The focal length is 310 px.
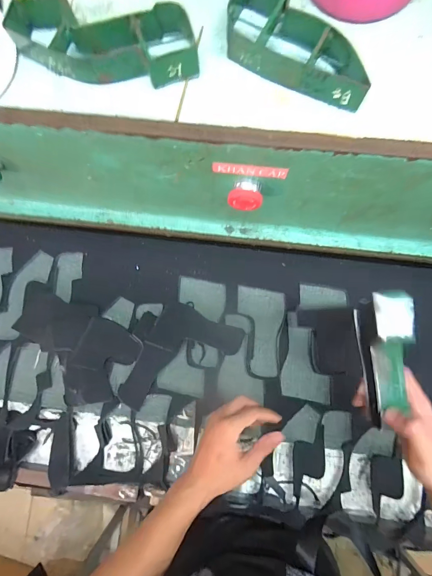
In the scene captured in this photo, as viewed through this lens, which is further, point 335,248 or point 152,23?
point 335,248

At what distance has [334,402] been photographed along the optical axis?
53.9 cm

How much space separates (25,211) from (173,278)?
0.860 feet

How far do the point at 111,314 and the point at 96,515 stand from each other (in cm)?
145.8

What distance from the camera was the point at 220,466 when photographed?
0.391m

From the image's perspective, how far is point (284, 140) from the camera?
29.7 centimetres

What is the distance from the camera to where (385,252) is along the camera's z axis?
48.9 cm

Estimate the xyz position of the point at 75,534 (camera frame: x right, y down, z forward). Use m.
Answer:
(-0.671, 1.175, 1.446)

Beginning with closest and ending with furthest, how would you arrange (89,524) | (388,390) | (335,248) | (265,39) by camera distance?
(265,39)
(388,390)
(335,248)
(89,524)

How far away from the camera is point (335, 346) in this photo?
0.527 meters

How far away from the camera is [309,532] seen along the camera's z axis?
40.4 cm

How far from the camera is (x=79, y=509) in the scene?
4.900ft

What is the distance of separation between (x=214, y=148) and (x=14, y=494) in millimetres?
1964

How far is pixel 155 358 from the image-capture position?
1.786 feet

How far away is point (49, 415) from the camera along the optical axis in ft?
1.842

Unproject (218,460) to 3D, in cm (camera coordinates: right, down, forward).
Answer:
(0.3, 22.0, 39.3)

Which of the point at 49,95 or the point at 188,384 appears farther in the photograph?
the point at 188,384

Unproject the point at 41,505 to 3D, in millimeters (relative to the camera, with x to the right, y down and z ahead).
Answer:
(-874, 1086, 1516)

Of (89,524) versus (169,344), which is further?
(89,524)

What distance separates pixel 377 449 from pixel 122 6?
69.9 centimetres

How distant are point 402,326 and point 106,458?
1.707 feet

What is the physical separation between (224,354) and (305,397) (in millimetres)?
157

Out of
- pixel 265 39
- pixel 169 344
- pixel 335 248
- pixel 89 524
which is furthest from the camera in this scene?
pixel 89 524
